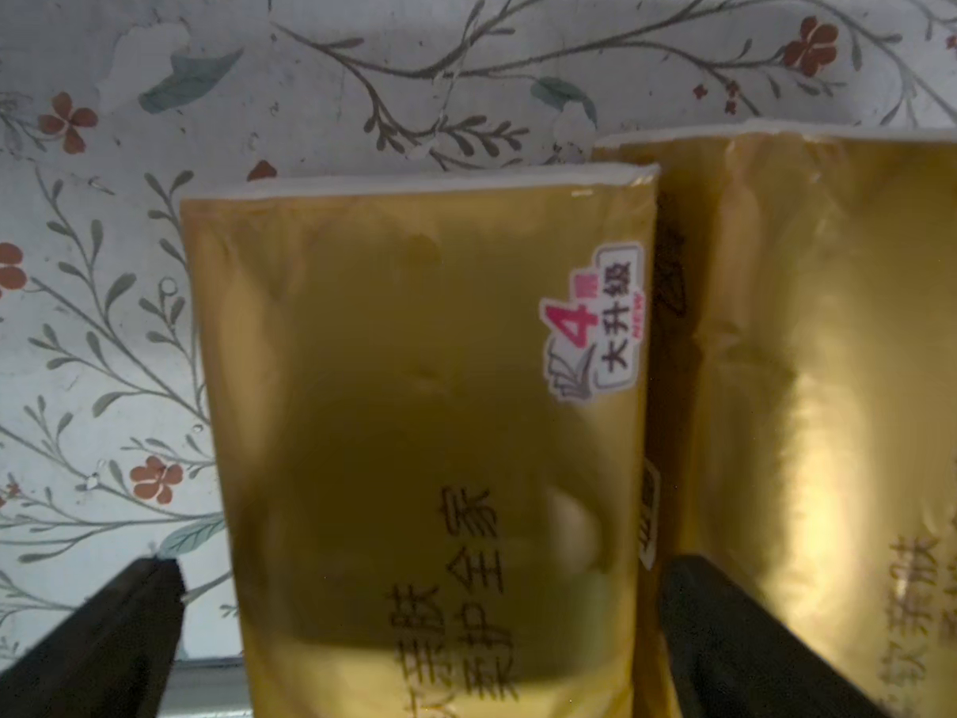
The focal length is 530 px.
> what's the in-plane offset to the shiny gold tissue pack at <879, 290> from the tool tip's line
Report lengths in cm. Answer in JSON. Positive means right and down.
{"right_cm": 7, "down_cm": -5}
